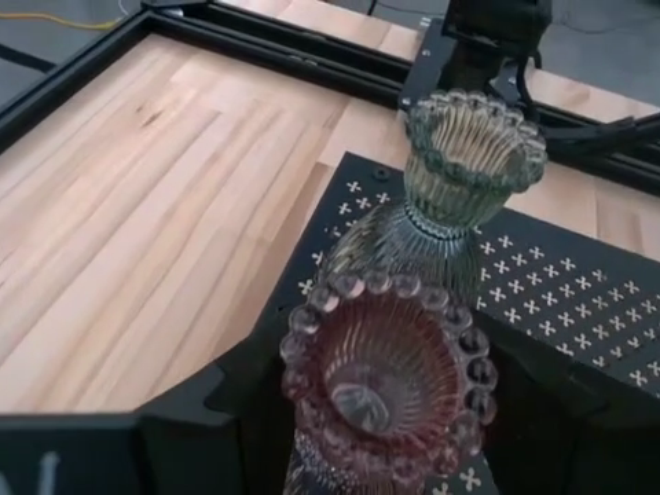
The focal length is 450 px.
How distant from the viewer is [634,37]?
2.662m

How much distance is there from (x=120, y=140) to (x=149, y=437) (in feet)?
1.408

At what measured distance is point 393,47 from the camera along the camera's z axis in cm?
55.6

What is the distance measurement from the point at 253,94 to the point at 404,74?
6.82 inches

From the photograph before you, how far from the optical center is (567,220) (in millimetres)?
422

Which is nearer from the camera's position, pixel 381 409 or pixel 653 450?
pixel 653 450

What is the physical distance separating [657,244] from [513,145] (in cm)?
40.7

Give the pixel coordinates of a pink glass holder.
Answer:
(387, 371)

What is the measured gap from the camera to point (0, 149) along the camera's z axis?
15.08 inches

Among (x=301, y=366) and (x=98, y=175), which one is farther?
(x=98, y=175)

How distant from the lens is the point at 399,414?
0.081 m

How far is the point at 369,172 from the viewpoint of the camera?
0.229 metres

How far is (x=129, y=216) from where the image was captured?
36.4cm

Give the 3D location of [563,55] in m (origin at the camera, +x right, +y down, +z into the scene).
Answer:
(1.278, -1.052, 2.398)

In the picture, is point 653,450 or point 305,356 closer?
point 653,450

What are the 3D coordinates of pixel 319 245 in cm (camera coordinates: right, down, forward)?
(-0.4, -0.1, 19.9)

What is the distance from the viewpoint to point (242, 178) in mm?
404

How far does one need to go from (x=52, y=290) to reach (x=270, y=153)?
0.214m
